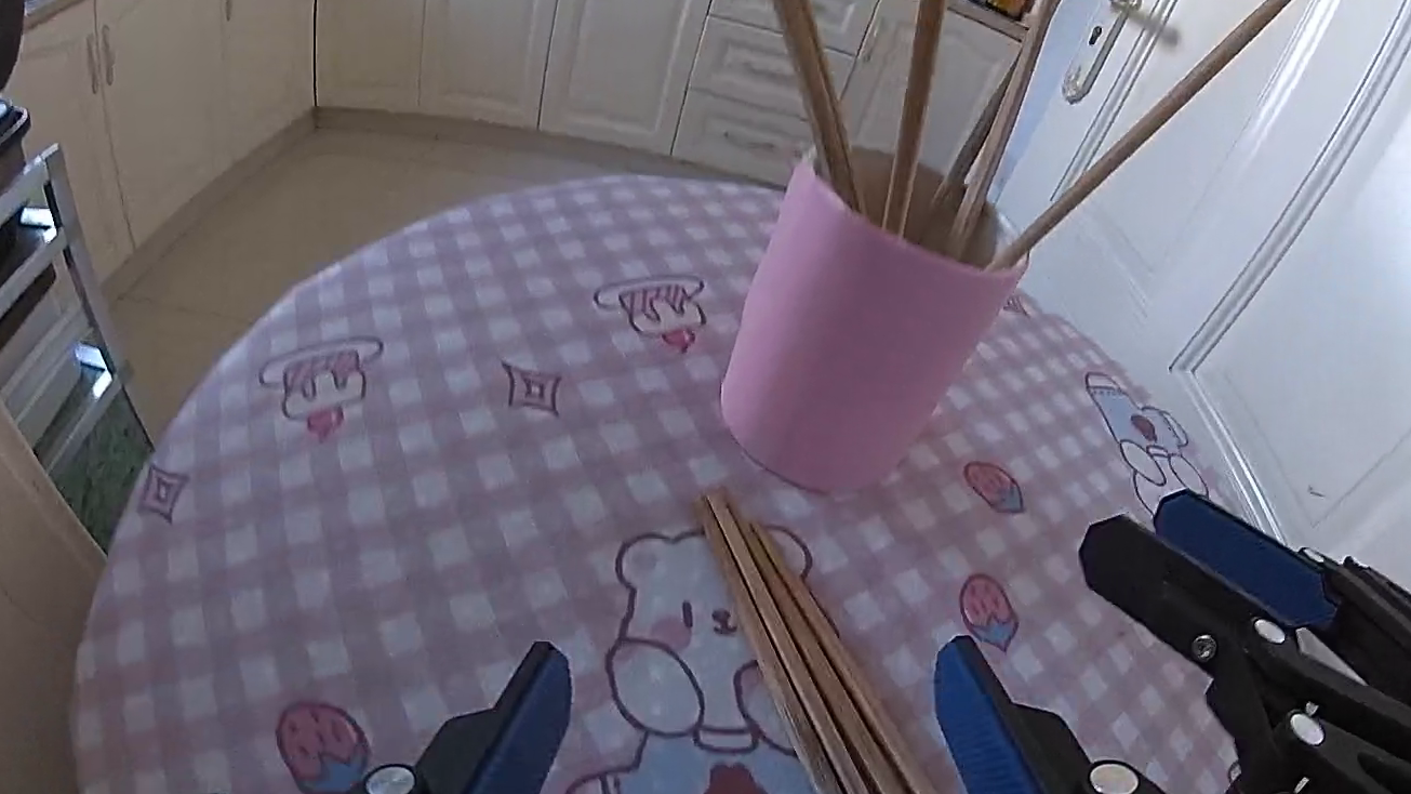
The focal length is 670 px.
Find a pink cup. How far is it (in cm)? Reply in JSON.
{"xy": [859, 327], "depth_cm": 19.8}
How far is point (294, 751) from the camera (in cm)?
14.2
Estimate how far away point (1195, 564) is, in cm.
11.7
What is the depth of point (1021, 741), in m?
0.084
